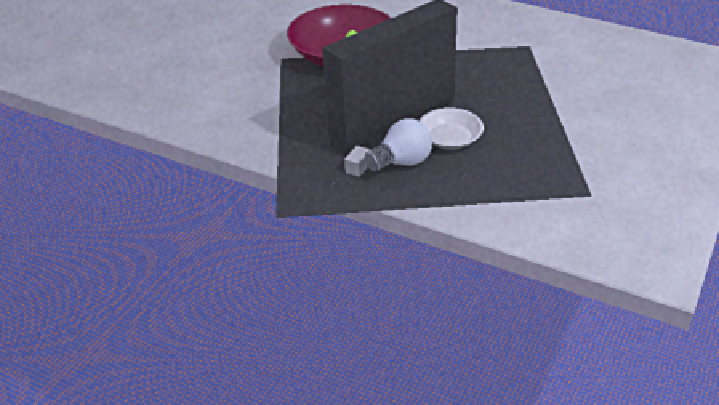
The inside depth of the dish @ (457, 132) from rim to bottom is 13 mm.
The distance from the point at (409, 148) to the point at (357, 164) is 63 mm.
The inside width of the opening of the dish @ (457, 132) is 76 mm.
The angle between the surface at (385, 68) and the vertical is 0°.
